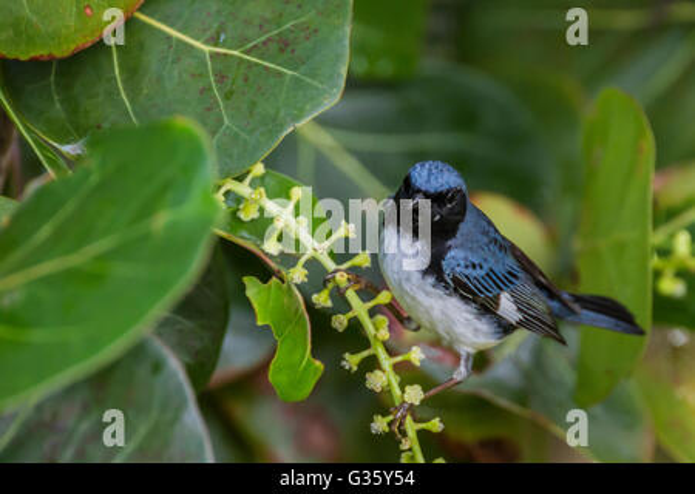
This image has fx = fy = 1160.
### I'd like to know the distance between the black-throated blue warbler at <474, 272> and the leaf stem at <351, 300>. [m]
about 0.073m

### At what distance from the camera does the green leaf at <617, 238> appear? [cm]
about 37.1cm

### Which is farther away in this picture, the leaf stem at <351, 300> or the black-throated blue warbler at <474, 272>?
the black-throated blue warbler

